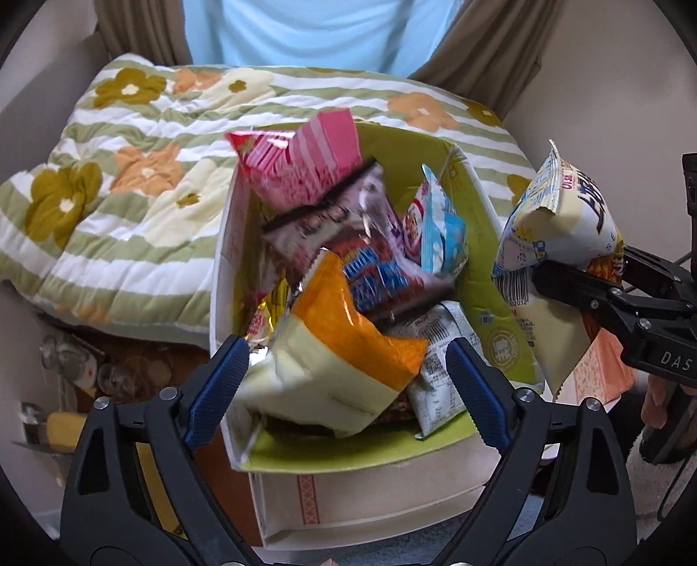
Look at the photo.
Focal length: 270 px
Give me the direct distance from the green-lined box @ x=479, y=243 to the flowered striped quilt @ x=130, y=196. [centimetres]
77.4 cm.
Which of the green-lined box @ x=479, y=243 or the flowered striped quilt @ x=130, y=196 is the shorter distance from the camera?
The green-lined box.
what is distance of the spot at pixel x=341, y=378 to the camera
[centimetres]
13.8 cm.
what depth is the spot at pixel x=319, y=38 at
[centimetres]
91.0 cm.
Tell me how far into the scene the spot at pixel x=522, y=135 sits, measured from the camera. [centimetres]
104.8 cm.
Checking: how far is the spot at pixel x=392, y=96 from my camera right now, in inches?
36.2 in.
